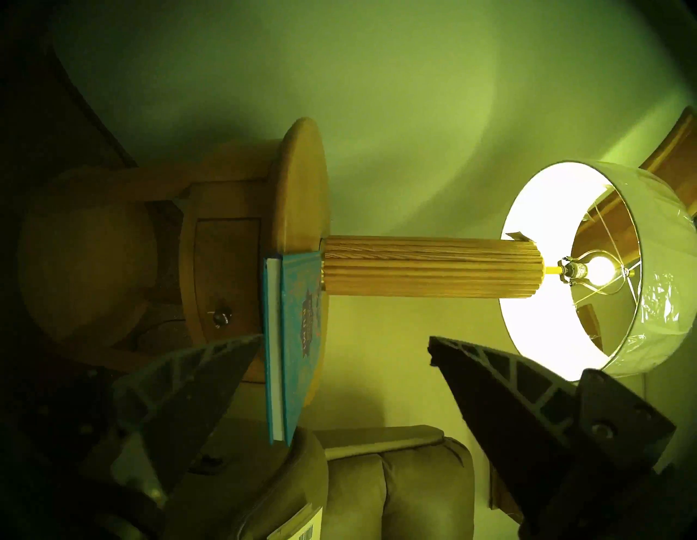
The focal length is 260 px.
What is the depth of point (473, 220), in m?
0.971
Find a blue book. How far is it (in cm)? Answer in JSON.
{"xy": [291, 276], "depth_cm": 22.1}
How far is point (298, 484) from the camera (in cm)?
36.4
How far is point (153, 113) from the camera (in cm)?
57.2
